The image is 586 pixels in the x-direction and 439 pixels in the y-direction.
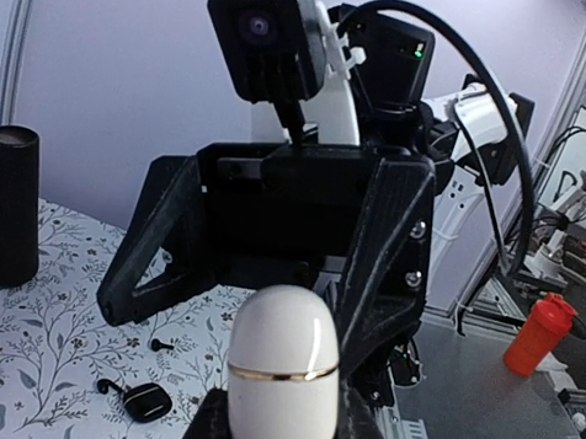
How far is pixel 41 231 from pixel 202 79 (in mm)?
384

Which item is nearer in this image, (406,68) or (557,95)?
(406,68)

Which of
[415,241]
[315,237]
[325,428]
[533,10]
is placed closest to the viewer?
[325,428]

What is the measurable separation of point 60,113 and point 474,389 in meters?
0.914

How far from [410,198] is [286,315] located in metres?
0.076

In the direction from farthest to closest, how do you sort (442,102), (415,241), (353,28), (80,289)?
(80,289) → (442,102) → (353,28) → (415,241)

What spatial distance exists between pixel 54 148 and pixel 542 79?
0.942 m

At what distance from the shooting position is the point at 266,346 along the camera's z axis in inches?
2.89

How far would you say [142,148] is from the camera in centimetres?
72.4

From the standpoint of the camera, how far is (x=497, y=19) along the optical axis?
61.3 centimetres

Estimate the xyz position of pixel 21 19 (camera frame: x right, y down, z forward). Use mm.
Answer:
(-506, -367, 604)

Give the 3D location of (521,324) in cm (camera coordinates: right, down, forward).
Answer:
(58.1, 27.3, 94.4)

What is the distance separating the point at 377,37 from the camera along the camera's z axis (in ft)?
0.694

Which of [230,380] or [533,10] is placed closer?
[230,380]

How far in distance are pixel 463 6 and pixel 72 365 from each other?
79.0cm

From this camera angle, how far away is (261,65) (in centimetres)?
14.8

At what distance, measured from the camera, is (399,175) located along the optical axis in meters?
0.144

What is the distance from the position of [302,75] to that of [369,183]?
0.046 meters

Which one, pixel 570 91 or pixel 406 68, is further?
pixel 570 91

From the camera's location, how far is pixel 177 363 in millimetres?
513

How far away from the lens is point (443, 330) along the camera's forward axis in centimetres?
80.8

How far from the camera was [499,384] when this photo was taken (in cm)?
69.2

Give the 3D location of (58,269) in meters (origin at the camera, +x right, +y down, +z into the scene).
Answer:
(-0.357, 0.081, 0.571)
